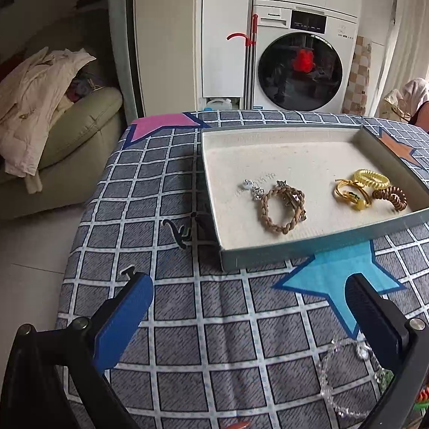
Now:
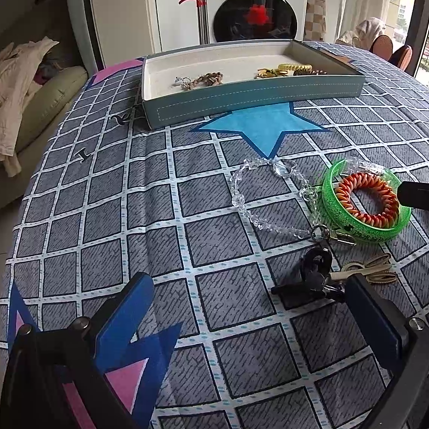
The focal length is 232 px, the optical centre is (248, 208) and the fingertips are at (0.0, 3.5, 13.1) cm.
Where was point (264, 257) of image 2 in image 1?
out of view
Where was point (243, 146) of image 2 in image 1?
[330, 318]
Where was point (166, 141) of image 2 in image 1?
[246, 300]
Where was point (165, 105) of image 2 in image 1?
[246, 253]
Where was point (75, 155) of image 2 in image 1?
[121, 274]
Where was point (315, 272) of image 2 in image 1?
out of view
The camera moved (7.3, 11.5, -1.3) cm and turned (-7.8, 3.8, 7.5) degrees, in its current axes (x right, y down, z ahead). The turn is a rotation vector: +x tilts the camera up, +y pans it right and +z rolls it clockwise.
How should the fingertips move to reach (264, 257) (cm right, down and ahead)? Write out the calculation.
In image 1: out of view, so can't triangulate
Depth by eye ≈ 13.8 cm
Right of the camera = (x - centre x) × depth / focal length = (264 - 248) × 13.8 / 232 = 1.0 cm
Down from the camera = (y - centre y) × depth / focal length = (257 - 208) × 13.8 / 232 = 2.9 cm
Offset = (right, down, depth) - fingertips = (1.0, 2.9, 13.8) - (0.0, 3.5, 13.1) = (1.0, -0.6, 0.7) cm
Between the fingers? maybe
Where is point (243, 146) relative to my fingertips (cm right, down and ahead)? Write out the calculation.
In image 1: (330, 318)
Lens distortion: too large to triangulate
Depth by eye ≈ 20.2 cm
Right of the camera = (x - centre x) × depth / focal length = (243 - 248) × 20.2 / 232 = -0.4 cm
Down from the camera = (y - centre y) × depth / focal length = (146 - 208) × 20.2 / 232 = -5.4 cm
Offset = (right, down, depth) - fingertips = (-0.4, -5.4, 20.2) - (0.0, 3.5, 13.1) = (-0.4, -8.9, 7.1) cm
Between the fingers? no
